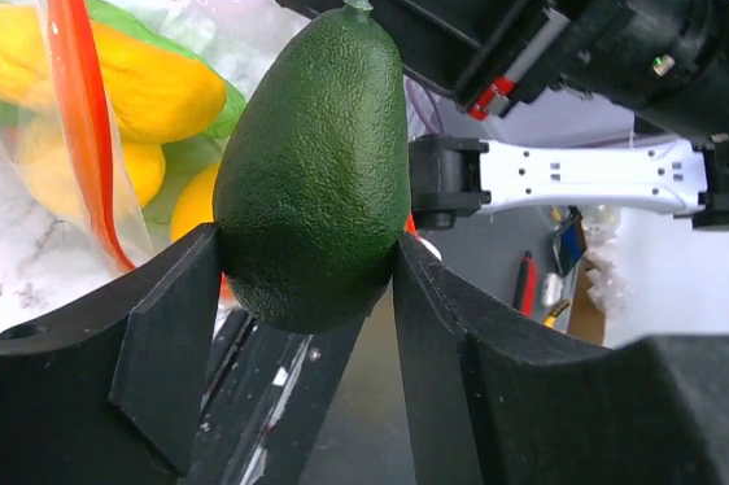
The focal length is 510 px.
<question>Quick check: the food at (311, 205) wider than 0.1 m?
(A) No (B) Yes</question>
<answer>A</answer>
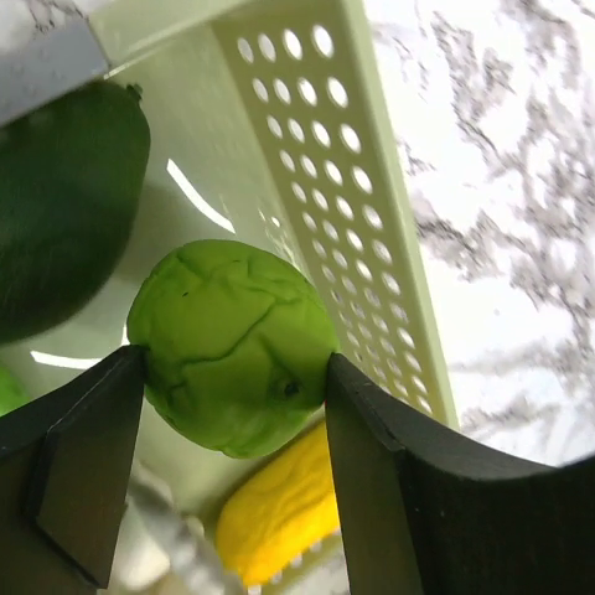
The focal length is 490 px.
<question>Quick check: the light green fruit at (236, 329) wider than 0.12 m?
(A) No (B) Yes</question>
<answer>A</answer>
